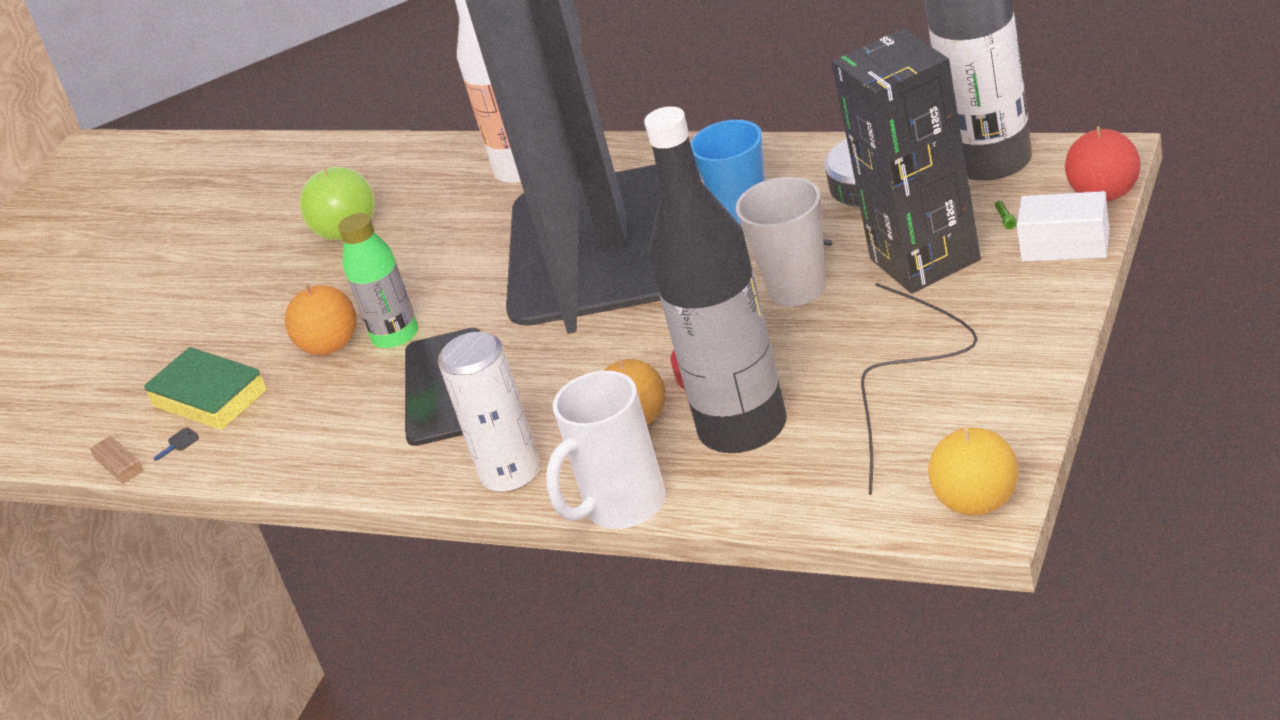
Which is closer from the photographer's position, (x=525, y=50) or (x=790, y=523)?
(x=790, y=523)

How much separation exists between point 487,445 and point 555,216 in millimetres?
200

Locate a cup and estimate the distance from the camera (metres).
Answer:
(786, 238), 1.848 metres

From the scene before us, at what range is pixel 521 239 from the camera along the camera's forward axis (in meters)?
2.068

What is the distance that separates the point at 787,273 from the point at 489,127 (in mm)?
410

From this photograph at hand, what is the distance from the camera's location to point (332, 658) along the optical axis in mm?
3054

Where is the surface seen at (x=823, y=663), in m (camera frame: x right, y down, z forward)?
(0.241, 0.398, 2.835)

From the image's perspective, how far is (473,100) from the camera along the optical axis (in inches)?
83.73

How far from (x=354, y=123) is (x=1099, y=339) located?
2692 mm

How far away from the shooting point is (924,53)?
1.785 metres

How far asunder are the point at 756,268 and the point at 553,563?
1.229 meters

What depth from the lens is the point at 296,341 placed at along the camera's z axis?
78.03 inches

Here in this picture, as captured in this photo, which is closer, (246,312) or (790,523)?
(790,523)

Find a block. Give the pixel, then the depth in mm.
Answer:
(1063, 226), 1845 mm

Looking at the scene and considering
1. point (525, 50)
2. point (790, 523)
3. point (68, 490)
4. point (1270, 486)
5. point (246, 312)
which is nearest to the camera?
point (790, 523)

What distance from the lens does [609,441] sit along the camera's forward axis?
65.68 inches

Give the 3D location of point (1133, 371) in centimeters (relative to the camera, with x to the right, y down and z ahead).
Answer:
(72.1, 1.7, 315.5)

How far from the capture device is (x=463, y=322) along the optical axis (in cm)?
199.8

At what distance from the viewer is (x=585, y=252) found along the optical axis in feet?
6.645
